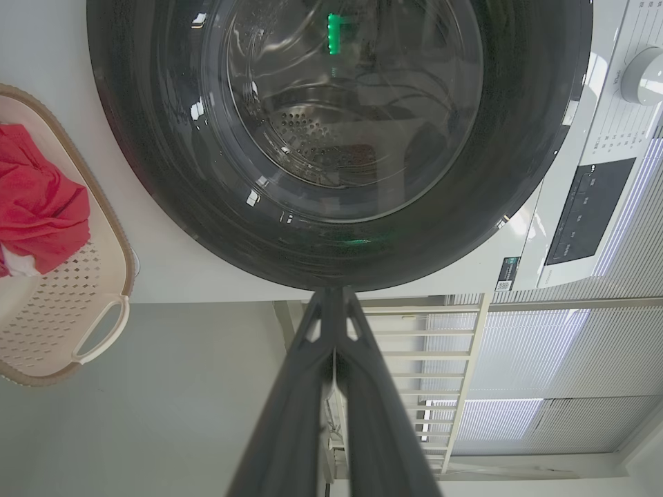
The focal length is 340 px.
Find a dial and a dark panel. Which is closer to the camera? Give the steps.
Dial: at (650, 74), depth ~ 31.8 cm
Dark panel: at (588, 211), depth ~ 41.8 cm
Depths: 31.8 < 41.8
Closer to the camera: dial
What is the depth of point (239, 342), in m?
1.156
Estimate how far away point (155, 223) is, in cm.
46.4
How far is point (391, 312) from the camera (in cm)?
173.6
